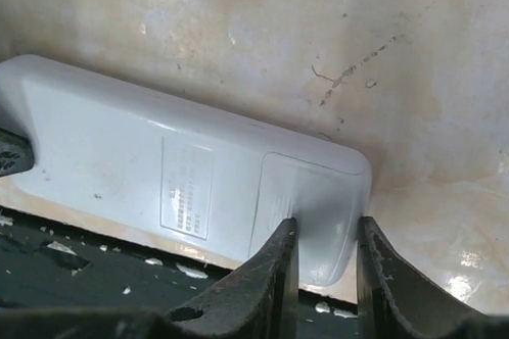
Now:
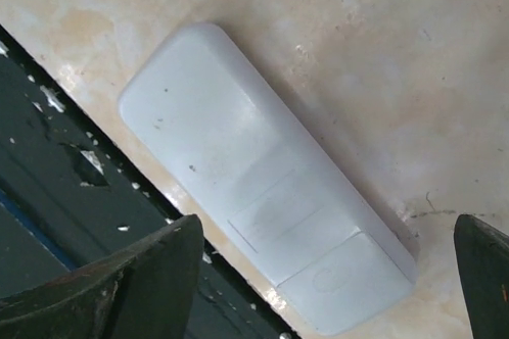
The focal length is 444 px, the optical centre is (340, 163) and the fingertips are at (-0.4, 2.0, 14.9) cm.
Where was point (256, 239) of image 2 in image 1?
[194, 227]
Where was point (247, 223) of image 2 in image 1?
[175, 217]
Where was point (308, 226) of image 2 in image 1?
[219, 181]
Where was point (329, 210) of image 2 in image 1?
[222, 153]
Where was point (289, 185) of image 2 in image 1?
[172, 154]
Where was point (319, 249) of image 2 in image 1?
[248, 197]
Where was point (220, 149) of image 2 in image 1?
[97, 162]
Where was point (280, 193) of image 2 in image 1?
[173, 168]
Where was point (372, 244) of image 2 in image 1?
[285, 160]
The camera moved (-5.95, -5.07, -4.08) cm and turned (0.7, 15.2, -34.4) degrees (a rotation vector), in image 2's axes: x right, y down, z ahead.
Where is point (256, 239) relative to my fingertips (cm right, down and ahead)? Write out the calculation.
Match in image 1: (194, 227)
Lens distortion: small
With the camera's turn undone = (194, 227) rotated by (-0.7, -15.2, 34.4) degrees = (40, 97)
Parallax in x = 40 − 256 = -216 px
Pixels from centre = 40 − 340 = -300 px
Depth = (focal length × move right − pixels from centre × move ahead) / parallax = (444 × (-5.95) − (-300) × (-4.08)) / (-216) = (-2641.8 − 1224) / (-216) = -3865.8 / (-216) = 17.9 cm
Right of the camera = (x − centre x) × depth / focal length = (256 − 340) × 17.9 / 444 = -3.4 cm
Down from the camera = (y − centre y) × depth / focal length = (239 − 163) × 17.9 / 444 = 3.1 cm
From the fingertips = (right, down, depth) − fingertips = (-3.4, 3.1, 17.9) − (-0.4, 2.0, 14.9) = (-3.0, 1.1, 3.0) cm
Is that point where the fingertips would close? no
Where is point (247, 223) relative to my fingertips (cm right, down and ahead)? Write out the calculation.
Match in image 1: (175, 217)
Lens distortion: small
With the camera's turn undone = (175, 217) rotated by (-0.7, -15.2, 34.4) degrees = (26, 74)
Parallax in x = 26 − 247 = -221 px
Pixels from centre = 26 − 340 = -314 px
Depth = (focal length × move right − pixels from centre × move ahead) / parallax = (444 × (-5.95) − (-314) × (-4.08)) / (-221) = (-2641.8 − 1281.12) / (-221) = -3922.92 / (-221) = 17.8 cm
Right of the camera = (x − centre x) × depth / focal length = (247 − 340) × 17.8 / 444 = -3.7 cm
Down from the camera = (y − centre y) × depth / focal length = (223 − 163) × 17.8 / 444 = 2.4 cm
From the fingertips = (right, down, depth) − fingertips = (-3.7, 2.4, 17.8) − (-0.4, 2.0, 14.9) = (-3.3, 0.4, 2.9) cm
Is that point where the fingertips would close? no
